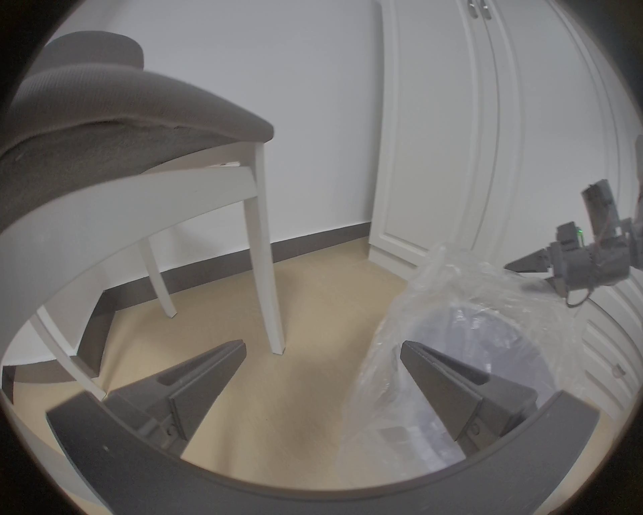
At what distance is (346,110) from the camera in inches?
24.58

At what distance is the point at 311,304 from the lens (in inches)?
20.75

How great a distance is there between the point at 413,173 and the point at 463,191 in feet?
0.592

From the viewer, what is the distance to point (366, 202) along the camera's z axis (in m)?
0.945

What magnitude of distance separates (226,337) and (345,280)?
0.443 m

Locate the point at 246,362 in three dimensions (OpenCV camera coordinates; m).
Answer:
(-0.169, 0.237, 0.339)

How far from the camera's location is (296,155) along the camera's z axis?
0.603m

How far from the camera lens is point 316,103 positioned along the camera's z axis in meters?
0.544

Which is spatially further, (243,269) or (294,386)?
(243,269)

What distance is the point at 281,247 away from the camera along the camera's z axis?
2.408 feet

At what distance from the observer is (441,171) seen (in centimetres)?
43.0

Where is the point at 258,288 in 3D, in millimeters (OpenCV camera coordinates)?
(-107, 51, 284)

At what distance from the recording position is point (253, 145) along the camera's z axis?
0.177 m

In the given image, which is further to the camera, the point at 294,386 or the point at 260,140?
the point at 294,386

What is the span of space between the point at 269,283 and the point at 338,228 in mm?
667

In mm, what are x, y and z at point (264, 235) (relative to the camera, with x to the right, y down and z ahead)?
(-83, -34, 248)

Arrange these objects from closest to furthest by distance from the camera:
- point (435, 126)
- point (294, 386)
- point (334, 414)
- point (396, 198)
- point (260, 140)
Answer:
1. point (260, 140)
2. point (334, 414)
3. point (294, 386)
4. point (435, 126)
5. point (396, 198)

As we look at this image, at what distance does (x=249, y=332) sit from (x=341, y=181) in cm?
72.7

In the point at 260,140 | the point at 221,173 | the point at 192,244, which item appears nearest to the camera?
the point at 221,173

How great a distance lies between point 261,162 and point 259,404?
41.1 centimetres

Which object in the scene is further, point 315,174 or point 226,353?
point 315,174

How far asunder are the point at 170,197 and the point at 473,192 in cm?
62.1

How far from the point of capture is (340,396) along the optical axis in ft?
0.945
